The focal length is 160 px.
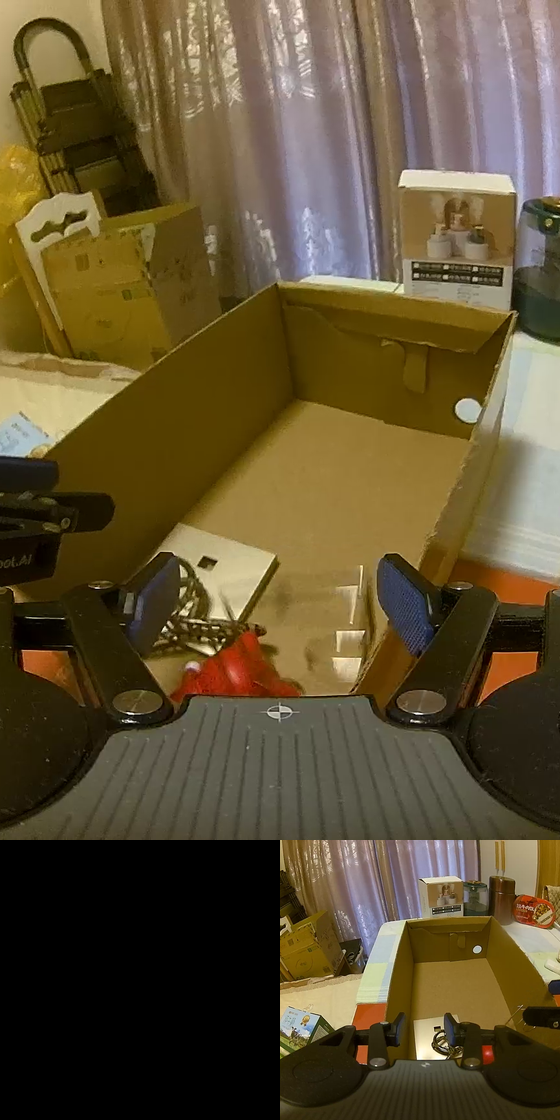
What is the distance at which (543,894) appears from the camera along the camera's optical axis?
0.526 m

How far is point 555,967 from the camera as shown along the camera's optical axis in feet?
1.106

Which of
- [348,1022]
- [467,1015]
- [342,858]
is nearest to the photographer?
[467,1015]

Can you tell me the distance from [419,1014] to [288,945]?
40.46 inches

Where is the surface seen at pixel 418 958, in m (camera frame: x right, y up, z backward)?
(-0.004, 0.057, -0.424)

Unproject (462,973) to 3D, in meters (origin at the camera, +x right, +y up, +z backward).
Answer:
(0.105, 0.016, -0.387)

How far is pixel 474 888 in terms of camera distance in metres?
0.475

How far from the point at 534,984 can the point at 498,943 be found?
152mm

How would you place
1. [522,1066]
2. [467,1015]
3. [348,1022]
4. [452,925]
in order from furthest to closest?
[348,1022] → [452,925] → [467,1015] → [522,1066]

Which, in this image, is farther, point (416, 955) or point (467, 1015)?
point (416, 955)

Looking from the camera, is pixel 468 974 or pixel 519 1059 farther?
pixel 468 974

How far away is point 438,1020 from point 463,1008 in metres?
0.061

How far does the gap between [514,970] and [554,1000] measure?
12.2cm

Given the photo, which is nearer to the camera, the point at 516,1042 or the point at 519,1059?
the point at 519,1059

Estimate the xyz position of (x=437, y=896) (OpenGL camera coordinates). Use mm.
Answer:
(57, 273, -477)

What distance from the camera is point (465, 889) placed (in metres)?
0.489

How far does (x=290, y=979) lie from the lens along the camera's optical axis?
0.929 metres

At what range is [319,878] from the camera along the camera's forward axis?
107.2cm

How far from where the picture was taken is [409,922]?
355mm

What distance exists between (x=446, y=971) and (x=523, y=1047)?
13.50 inches

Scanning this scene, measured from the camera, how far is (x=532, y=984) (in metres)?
0.203

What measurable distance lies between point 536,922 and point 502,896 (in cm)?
20.2

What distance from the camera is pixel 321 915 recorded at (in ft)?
2.749
